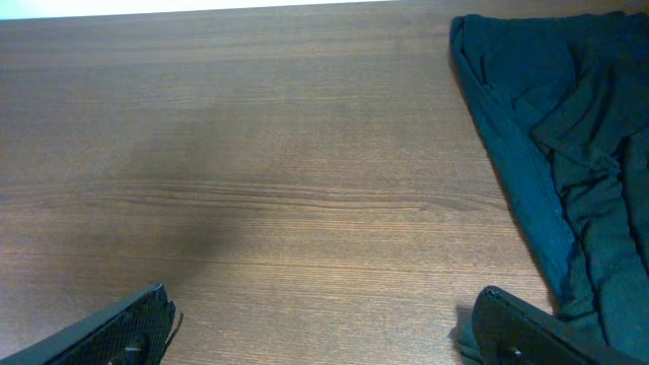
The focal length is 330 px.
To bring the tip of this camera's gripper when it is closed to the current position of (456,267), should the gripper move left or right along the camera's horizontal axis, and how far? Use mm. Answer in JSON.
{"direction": "right", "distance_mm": 144}

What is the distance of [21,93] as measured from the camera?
552mm

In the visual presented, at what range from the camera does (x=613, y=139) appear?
38.3cm

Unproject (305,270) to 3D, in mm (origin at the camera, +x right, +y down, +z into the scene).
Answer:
(-17, 97, 361)

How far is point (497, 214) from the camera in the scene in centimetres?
37.5

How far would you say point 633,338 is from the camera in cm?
28.6

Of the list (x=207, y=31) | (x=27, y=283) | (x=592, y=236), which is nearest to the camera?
(x=592, y=236)

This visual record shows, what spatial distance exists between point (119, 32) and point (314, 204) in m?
0.53

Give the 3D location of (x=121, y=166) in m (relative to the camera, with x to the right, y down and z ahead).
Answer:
(-0.279, -0.021, 0.454)

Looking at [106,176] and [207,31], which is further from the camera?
[207,31]

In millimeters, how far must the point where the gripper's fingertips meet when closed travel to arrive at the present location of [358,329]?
260

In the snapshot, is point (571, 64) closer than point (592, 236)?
No

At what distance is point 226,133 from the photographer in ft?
1.54

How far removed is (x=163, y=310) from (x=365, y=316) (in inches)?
10.81

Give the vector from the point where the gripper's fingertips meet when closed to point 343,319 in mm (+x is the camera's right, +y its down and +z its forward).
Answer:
(22, 105, 238)

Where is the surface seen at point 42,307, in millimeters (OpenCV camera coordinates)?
(-311, 140, 363)

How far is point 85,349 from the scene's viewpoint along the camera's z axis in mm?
62

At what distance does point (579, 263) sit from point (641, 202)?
9.4 centimetres

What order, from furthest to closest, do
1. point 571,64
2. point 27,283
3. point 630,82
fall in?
point 571,64, point 630,82, point 27,283

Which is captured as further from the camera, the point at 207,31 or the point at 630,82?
the point at 207,31

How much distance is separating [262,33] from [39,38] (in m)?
0.45

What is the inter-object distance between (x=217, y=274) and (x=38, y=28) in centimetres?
66.5

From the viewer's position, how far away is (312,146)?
445 mm

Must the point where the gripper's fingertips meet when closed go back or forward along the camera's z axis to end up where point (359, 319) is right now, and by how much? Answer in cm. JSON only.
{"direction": "forward", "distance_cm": 23.6}

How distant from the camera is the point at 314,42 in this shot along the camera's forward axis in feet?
1.82

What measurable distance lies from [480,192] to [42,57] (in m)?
0.77

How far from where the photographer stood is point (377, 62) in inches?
20.40
